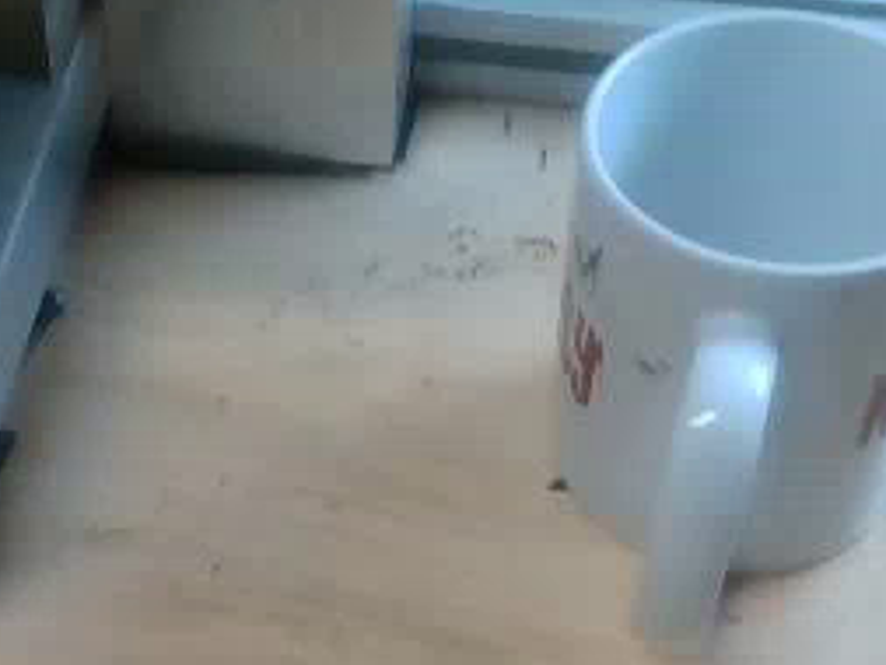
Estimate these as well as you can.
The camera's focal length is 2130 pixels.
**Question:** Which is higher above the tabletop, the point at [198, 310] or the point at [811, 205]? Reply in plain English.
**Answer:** Of the point at [198, 310] and the point at [811, 205], the point at [811, 205] is higher.

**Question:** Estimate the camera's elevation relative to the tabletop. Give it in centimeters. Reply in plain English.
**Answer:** The camera is 38.2 cm above the tabletop.

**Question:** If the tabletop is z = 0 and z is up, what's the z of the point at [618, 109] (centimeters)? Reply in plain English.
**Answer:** Measured up from the tabletop, the point at [618, 109] is at 8.4 cm.

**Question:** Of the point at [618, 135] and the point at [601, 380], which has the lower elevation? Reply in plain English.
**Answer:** Of the point at [618, 135] and the point at [601, 380], the point at [601, 380] is lower.

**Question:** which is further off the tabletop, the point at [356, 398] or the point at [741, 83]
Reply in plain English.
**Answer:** Of the point at [356, 398] and the point at [741, 83], the point at [741, 83] is higher.

